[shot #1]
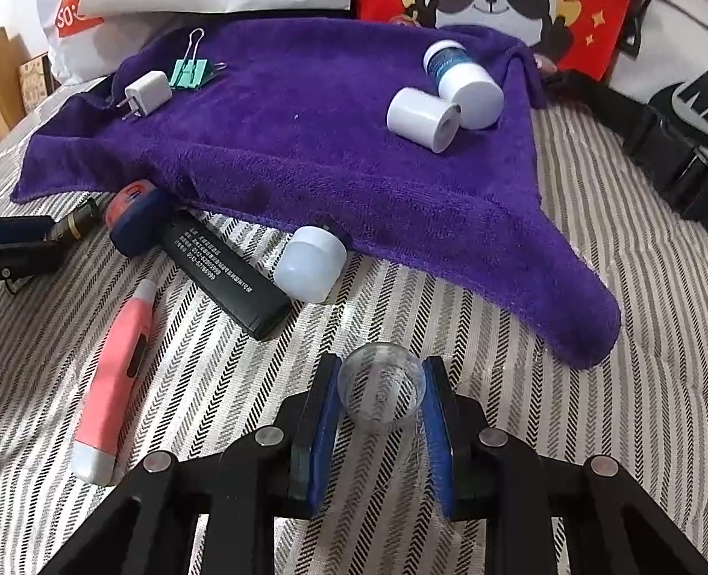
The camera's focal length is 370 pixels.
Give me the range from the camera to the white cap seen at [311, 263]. The white cap seen at [311, 263] lies at roughly 5.2 inches from the camera.
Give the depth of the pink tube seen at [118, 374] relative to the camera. The range from the camera to the pink tube seen at [118, 374] is 4.6 inches.
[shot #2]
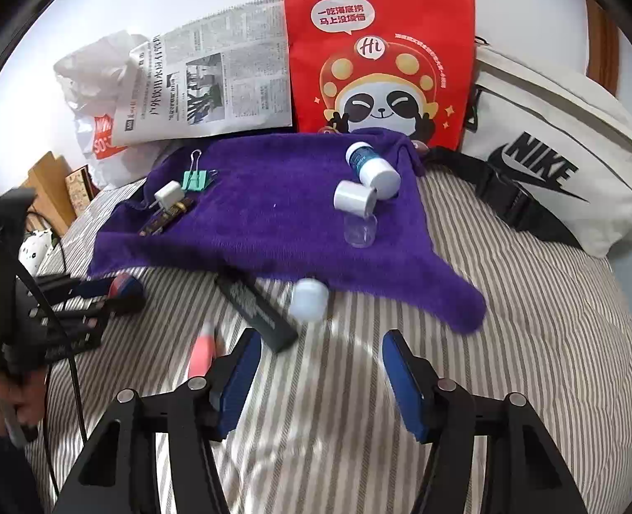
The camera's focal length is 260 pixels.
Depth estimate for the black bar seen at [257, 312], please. Seen from the camera, the black bar seen at [257, 312] lies at a depth of 6.5 inches.
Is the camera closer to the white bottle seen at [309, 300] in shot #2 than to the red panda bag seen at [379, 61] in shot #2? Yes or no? yes
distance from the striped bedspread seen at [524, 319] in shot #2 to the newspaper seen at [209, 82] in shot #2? A straight line from the striped bedspread seen at [524, 319] in shot #2 to the newspaper seen at [209, 82] in shot #2 would be 17.7 inches long.
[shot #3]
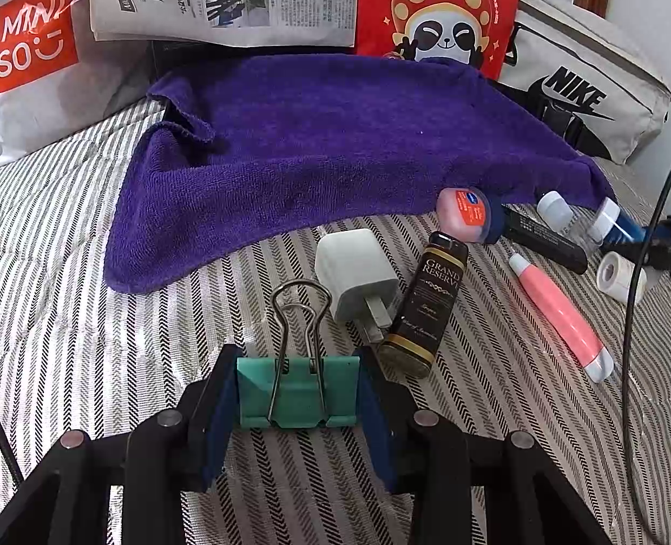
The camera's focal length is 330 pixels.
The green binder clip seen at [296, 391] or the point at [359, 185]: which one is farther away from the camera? Between the green binder clip seen at [296, 391] and the point at [359, 185], the greater distance from the camera belongs to the point at [359, 185].
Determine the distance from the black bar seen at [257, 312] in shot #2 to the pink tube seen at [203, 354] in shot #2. The vector from the black bar seen at [257, 312] in shot #2 to the pink tube seen at [203, 354] in shot #2 has a length of 1.8 inches.
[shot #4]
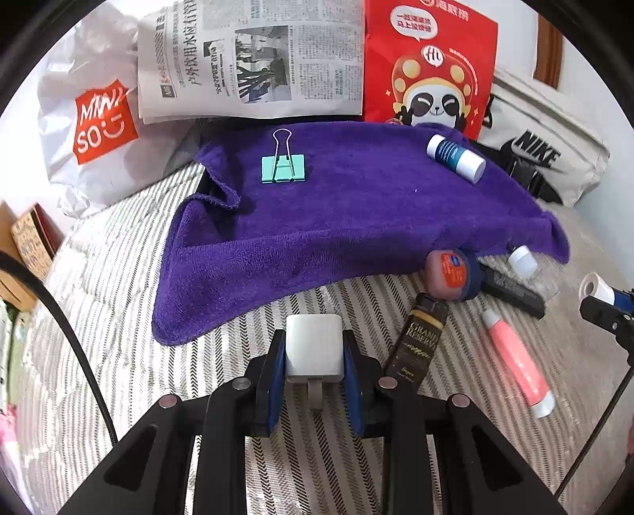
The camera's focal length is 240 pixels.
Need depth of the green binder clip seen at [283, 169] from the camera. The depth at the green binder clip seen at [283, 169] is 8.5 inches.
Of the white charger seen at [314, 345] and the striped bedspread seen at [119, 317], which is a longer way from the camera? From the camera's viewpoint, the farther of the white charger seen at [314, 345] and the striped bedspread seen at [119, 317] is the striped bedspread.
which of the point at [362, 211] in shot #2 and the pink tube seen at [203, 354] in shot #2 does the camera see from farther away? Out of the point at [362, 211] in shot #2 and the pink tube seen at [203, 354] in shot #2, the one further from the camera is the point at [362, 211] in shot #2.
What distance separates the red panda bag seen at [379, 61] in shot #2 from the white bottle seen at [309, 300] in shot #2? The red panda bag seen at [379, 61] in shot #2 and the white bottle seen at [309, 300] in shot #2 are 11.1 inches apart.
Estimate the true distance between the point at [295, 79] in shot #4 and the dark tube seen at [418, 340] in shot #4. Measured point to point, the point at [295, 79] in shot #4 and the dark tube seen at [418, 340] in shot #4 are 11.3 inches apart.
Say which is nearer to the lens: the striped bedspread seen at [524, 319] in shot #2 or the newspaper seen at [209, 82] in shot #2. In the comparison between the striped bedspread seen at [524, 319] in shot #2 and the newspaper seen at [209, 82] in shot #2, the closer to the camera is the striped bedspread.
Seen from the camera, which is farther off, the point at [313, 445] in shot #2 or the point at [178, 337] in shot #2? From the camera's viewpoint, the farther of the point at [313, 445] in shot #2 and the point at [178, 337] in shot #2 is the point at [178, 337] in shot #2.
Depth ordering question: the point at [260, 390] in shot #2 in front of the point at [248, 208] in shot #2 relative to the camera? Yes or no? yes
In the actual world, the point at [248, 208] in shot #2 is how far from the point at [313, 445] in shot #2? Measured in 3D, the distance from the point at [248, 208] in shot #2 to the point at [313, 445] in shot #2 is 8.7 inches.
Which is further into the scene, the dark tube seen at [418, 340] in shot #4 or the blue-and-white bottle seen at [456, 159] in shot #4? Of the dark tube seen at [418, 340] in shot #4 and the blue-and-white bottle seen at [456, 159] in shot #4, the one farther from the camera is the blue-and-white bottle.
